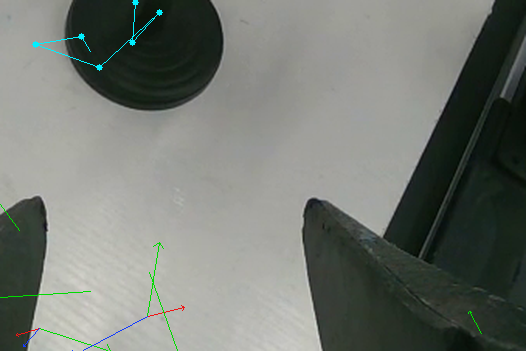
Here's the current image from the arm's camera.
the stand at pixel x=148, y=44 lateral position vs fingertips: left by 20 mm
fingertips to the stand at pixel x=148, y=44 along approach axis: 231 mm
